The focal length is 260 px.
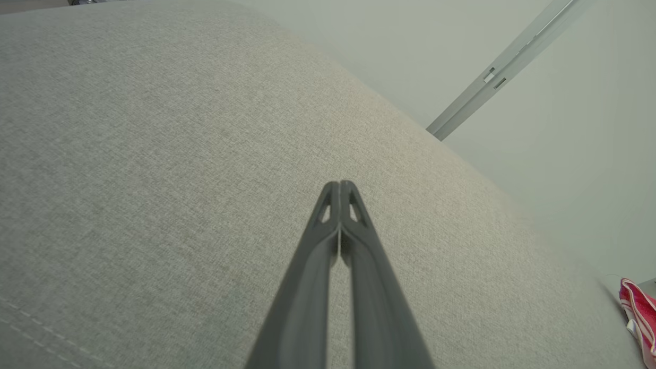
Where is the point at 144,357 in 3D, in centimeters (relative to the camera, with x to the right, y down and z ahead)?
(-9.0, 8.4, 12.4)

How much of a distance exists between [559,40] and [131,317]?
0.875 m

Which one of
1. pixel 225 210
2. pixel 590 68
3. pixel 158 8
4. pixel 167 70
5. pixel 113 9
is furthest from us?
pixel 590 68

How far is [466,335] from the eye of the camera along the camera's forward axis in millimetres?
212

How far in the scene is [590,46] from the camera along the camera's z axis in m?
0.548

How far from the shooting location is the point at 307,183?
0.220 meters

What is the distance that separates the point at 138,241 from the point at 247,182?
0.076 metres

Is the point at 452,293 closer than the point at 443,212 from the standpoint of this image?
Yes

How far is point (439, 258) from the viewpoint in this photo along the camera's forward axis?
0.247 m

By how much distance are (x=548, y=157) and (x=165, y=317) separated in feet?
3.143

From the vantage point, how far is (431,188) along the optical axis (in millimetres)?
314

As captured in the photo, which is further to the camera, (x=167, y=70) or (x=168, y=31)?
(x=168, y=31)

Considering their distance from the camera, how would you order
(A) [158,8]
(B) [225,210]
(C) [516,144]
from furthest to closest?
(C) [516,144], (A) [158,8], (B) [225,210]

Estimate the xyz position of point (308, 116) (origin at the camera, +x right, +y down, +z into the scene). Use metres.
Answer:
(-0.021, -0.075, 0.277)

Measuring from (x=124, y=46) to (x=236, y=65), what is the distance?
9.8 centimetres

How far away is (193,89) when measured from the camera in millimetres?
220

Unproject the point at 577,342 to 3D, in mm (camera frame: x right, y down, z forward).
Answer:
(290, 185, 285)

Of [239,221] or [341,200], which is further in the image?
[239,221]

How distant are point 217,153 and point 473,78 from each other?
2.351 feet

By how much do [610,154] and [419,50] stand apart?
615mm

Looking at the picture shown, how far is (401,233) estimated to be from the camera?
240 millimetres

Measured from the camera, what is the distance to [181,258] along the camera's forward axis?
15.0 centimetres

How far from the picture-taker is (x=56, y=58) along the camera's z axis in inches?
6.86
